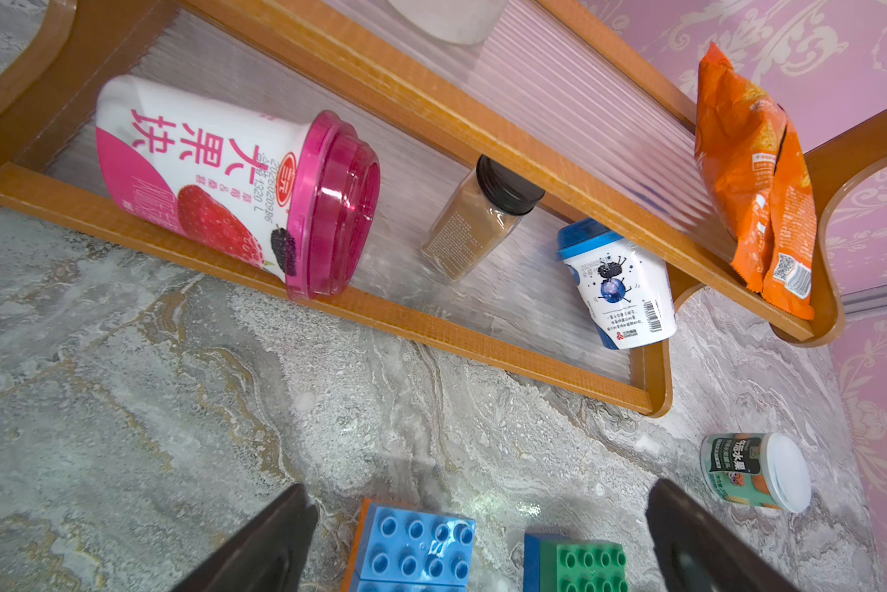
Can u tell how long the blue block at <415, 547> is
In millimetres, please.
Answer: 65 mm
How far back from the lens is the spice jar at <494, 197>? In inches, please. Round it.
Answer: 8 in
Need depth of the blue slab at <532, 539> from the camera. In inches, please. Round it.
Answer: 10 in
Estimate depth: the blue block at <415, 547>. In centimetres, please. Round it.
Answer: 19 cm
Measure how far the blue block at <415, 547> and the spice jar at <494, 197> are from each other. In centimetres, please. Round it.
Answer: 19 cm
